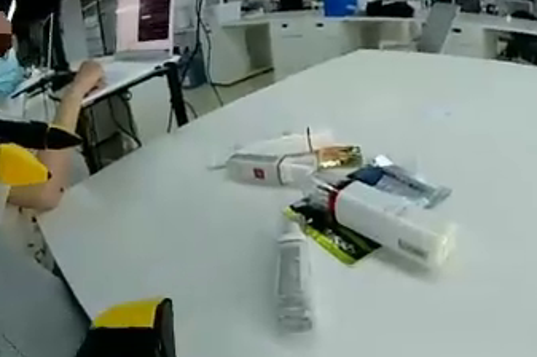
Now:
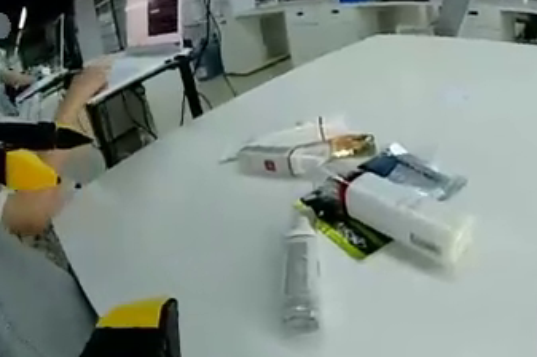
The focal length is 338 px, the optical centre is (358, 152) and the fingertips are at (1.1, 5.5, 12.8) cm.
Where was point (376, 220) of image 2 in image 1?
[365, 227]
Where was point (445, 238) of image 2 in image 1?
[432, 243]
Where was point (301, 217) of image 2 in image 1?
[292, 223]
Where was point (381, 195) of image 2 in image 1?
[369, 202]
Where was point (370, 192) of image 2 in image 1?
[359, 199]
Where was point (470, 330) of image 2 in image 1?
[458, 331]
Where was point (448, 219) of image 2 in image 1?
[434, 225]
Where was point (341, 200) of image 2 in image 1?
[330, 207]
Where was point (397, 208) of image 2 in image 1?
[385, 215]
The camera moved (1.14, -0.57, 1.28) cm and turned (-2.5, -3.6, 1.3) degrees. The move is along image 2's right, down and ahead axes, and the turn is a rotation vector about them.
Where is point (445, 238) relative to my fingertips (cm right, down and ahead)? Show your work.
In image 1: (432, 243)
Lens distortion: too large to triangulate
Depth by eye ≈ 25.7 cm
Right of the camera ≈ 6.9 cm
Down from the camera ≈ 6.8 cm
Offset = (right, down, depth) - fingertips = (6.9, 6.8, 25.7) - (1.1, 5.5, 12.8) = (5.8, 1.3, 12.9) cm
Would closing now pinch that exact spot? no
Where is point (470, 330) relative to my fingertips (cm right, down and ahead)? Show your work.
In image 1: (458, 331)
Lens distortion: too large to triangulate
Depth by eye ≈ 21.1 cm
Right of the camera ≈ 8.2 cm
Down from the camera ≈ 12.9 cm
Offset = (right, down, depth) - fingertips = (8.2, 12.9, 21.1) - (1.1, 5.5, 12.8) = (7.1, 7.4, 8.3) cm
Would closing now pinch that exact spot? no
